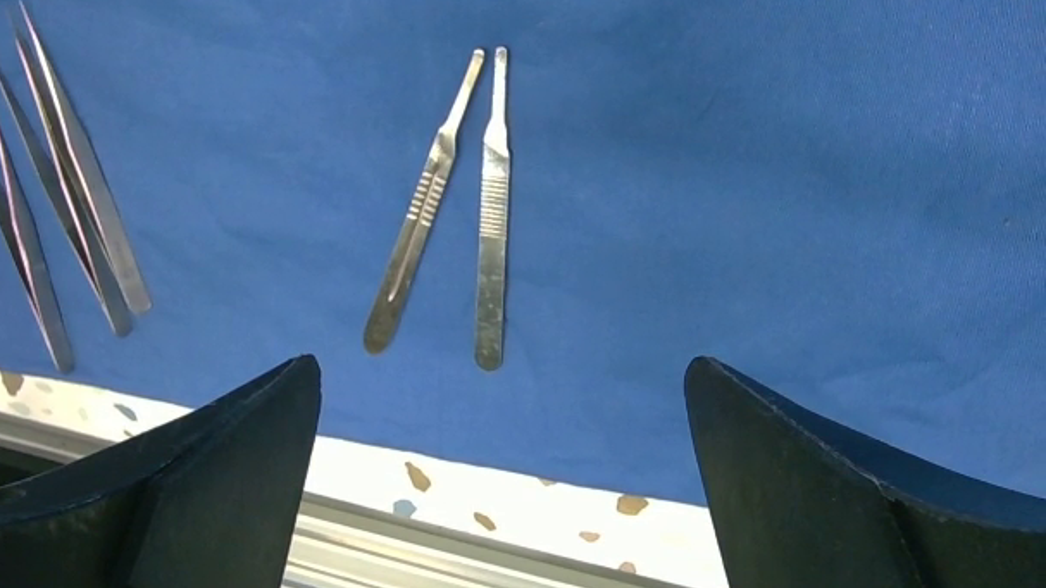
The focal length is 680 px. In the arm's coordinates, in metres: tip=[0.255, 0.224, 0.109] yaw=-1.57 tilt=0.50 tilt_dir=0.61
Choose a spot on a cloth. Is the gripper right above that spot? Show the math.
Cloth: at (779, 69)
Going straight down, the gripper lands at: (587, 225)
Error right in the picture ≈ 0.052 m
Error up in the picture ≈ 0.054 m
Picture right, in the arm's axes = (cos(yaw), sin(yaw)) = (cos(-1.57), sin(-1.57)) = (0.001, -1.000)
Picture up, in the arm's axes = (-sin(yaw), cos(yaw)) = (1.000, 0.001)
Move = error right * picture right + error up * picture up = 0.052 * (0.001, -1.000) + 0.054 * (1.000, 0.001) = (0.054, -0.052) m
Target = tip + move = (0.255, 0.224) + (0.054, -0.052) = (0.309, 0.172) m
Length of the move = sqrt(0.054^2 + (-0.052)^2) = 0.075 m
Lined up (within 0.02 m)? 0.075 >= 0.02, so no
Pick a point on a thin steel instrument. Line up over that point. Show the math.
Thin steel instrument: at (388, 302)
Going straight down, the gripper lands at: (587, 225)
Error right in the picture ≈ -0.078 m
Error up in the picture ≈ -0.041 m
Picture right, in the arm's axes = (cos(yaw), sin(yaw)) = (cos(-1.57), sin(-1.57)) = (0.001, -1.000)
Picture up, in the arm's axes = (-sin(yaw), cos(yaw)) = (1.000, 0.001)
Move = error right * picture right + error up * picture up = -0.078 * (0.001, -1.000) + (-0.041) * (1.000, 0.001) = (-0.041, 0.078) m
Target = tip + move = (0.255, 0.224) + (-0.041, 0.078) = (0.214, 0.302) m
Length of the move = sqrt((-0.041)^2 + 0.078^2) = 0.088 m
Lined up to begin with (within 0.02 m)? 0.088 >= 0.02, so no
